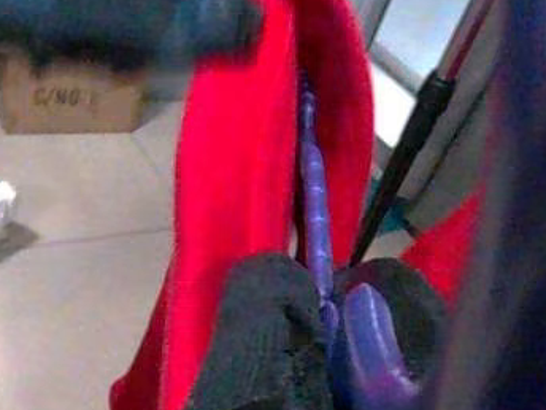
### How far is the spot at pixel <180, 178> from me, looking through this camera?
about 11.7 centimetres

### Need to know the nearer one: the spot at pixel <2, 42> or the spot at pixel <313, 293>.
the spot at pixel <313, 293>

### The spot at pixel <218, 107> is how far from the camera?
about 11.9 centimetres

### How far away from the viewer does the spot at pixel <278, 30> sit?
about 12.6 centimetres

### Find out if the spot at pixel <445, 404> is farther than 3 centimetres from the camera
yes

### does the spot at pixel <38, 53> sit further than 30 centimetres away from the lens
no

